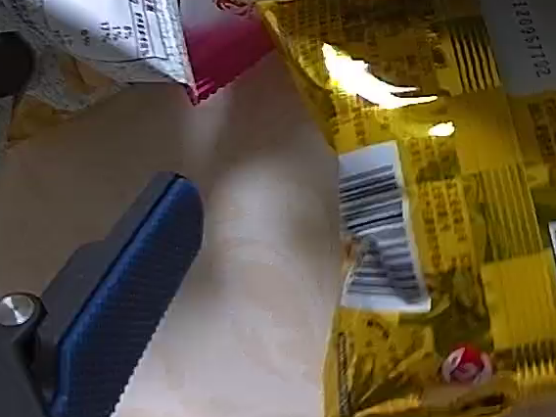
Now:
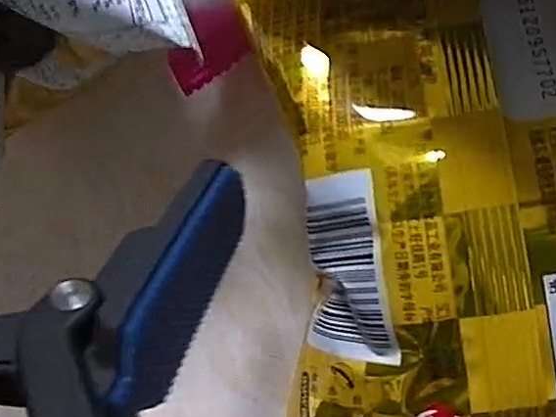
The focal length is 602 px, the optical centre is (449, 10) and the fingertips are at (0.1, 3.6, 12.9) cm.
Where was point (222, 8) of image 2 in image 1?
[237, 24]
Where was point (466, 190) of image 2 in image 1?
[478, 156]
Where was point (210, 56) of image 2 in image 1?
[213, 77]
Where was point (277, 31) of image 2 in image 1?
[303, 31]
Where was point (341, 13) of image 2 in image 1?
[359, 14]
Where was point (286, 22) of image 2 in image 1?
[310, 22]
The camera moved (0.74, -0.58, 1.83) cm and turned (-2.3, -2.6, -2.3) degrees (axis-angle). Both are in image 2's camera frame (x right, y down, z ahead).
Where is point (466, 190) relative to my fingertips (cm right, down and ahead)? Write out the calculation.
Match in image 1: (478, 156)
Lens distortion: small
Without the rotation = (478, 156) rotated by (2.3, 2.6, 2.3) degrees = (500, 133)
Disparity in y = 133 - 190 = -57 px
Pixels from centre = 133 - 10 = 123 px
Depth = (focal length * move down - pixels from centre * move ahead) / disparity = (602 * (-0.58) - 123 * 1.83) / (-57) = (-349.16 - 225.09) / (-57) = -574.25 / (-57) = 10.1 cm
Right of the camera = (x - centre x) * depth / focal length = (466 - 449) * 10.1 / 602 = 0.3 cm
Down from the camera = (y - centre y) * depth / focal length = (190 - 10) * 10.1 / 602 = 3.0 cm
Offset = (right, down, depth) - fingertips = (0.3, 3.0, 10.1) - (0.1, 3.6, 12.9) = (0.2, -0.6, -2.8) cm
Would the fingertips close on that exact spot? maybe
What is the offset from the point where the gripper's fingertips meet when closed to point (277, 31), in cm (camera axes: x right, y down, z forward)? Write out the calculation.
Match in image 1: (303, 31)
Lens distortion: small
Without the rotation = (303, 31) rotated by (2.3, 2.6, 2.3) degrees = (331, 1)
Disparity in x = 331 - 277 = 54 px
Pixels from centre = 331 - 449 = -118 px
Depth = (focal length * move right - pixels from centre * move ahead) / disparity = (602 * 0.74 - (-118) * 1.83) / 54 = (445.48 - (-215.94)) / 54 = 661.42 / 54 = 12.2 cm
Right of the camera = (x - centre x) * depth / focal length = (277 - 449) * 12.2 / 602 = -3.5 cm
Down from the camera = (y - centre y) * depth / focal length = (31 - 10) * 12.2 / 602 = 0.4 cm
Offset = (right, down, depth) - fingertips = (-3.5, 0.4, 12.2) - (0.1, 3.6, 12.9) = (-3.6, -3.2, -0.7) cm
Would the fingertips close on that exact spot? no
